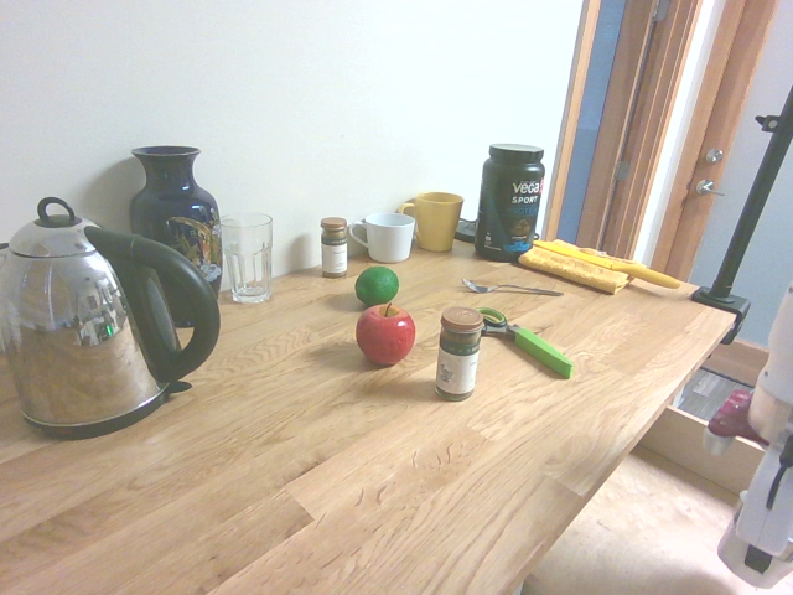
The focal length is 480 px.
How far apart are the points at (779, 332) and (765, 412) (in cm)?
8.0
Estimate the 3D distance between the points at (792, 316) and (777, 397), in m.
0.080
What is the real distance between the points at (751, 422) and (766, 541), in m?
0.110
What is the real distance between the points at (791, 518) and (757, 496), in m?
0.026
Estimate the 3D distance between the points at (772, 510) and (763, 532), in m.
0.024
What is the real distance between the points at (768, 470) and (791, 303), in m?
0.151
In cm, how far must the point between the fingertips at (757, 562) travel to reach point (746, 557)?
1.5
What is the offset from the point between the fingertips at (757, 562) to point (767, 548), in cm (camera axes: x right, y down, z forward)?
-7.0, -7.0, -10.5
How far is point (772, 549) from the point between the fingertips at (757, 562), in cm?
14.5
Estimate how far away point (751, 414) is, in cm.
48.7
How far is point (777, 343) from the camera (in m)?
0.449
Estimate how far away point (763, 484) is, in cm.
42.8
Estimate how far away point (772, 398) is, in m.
0.455
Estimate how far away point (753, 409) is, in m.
0.482
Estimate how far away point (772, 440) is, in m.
0.460
